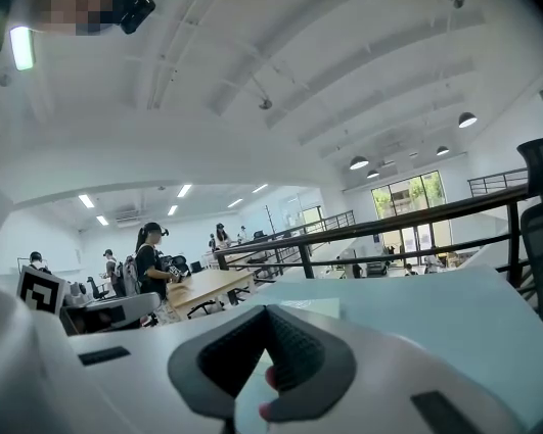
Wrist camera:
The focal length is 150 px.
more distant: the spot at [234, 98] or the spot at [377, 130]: spot at [377, 130]
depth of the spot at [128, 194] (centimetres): 413
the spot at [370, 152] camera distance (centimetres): 561
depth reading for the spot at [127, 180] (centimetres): 153
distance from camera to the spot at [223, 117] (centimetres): 295
